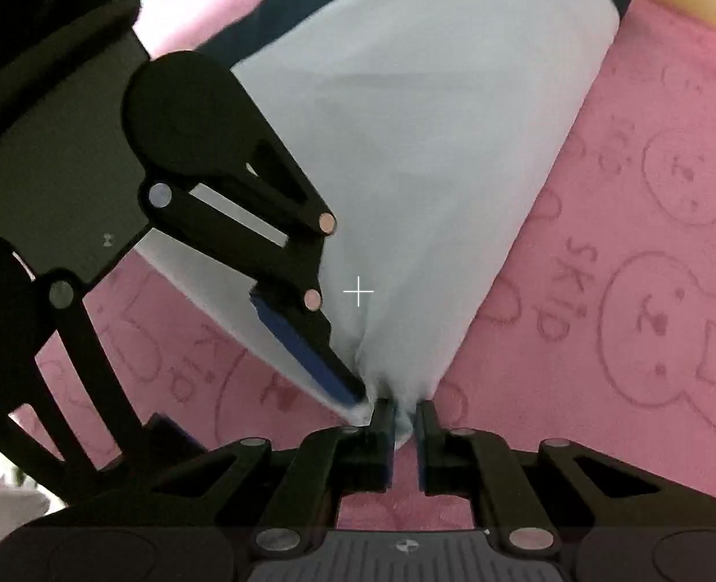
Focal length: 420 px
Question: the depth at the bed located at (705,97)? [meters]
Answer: Approximately 0.226 m

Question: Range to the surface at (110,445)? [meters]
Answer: Approximately 0.208 m

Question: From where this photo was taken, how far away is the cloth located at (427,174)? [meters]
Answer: Approximately 0.187 m

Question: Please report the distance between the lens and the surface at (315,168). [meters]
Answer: Approximately 0.200 m

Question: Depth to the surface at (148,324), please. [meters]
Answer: Approximately 0.232 m

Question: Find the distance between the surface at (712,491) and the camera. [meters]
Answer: Approximately 0.139 m

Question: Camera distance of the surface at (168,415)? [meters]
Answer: Approximately 0.208 m

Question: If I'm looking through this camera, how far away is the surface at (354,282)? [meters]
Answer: Approximately 0.184 m

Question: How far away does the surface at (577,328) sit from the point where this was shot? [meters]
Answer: Approximately 0.187 m

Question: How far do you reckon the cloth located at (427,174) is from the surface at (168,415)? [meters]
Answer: Approximately 0.176 m

